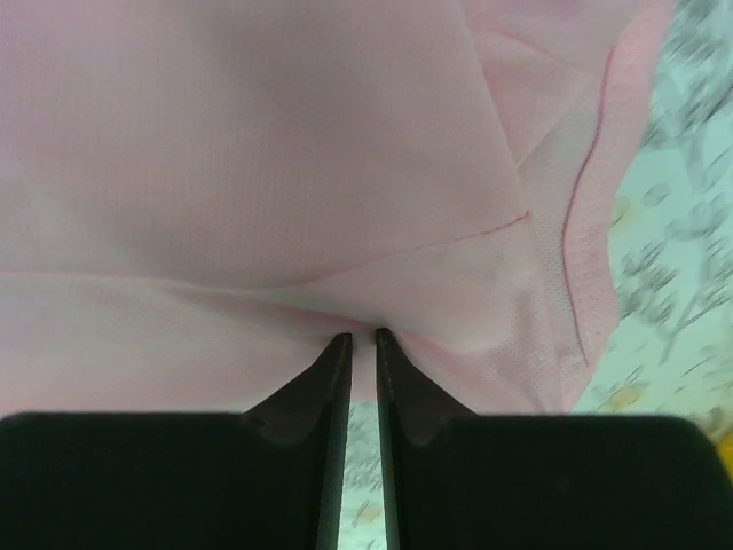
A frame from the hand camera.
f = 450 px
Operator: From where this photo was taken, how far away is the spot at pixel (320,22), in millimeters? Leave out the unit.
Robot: 96
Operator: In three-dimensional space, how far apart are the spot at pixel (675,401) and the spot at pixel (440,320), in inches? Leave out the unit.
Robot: 4.8
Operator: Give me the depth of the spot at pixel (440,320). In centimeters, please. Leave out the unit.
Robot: 14.6
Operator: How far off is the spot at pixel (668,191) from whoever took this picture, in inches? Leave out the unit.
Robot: 5.1
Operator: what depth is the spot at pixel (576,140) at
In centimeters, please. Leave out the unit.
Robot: 11.9
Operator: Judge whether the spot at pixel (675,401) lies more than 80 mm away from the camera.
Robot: Yes.
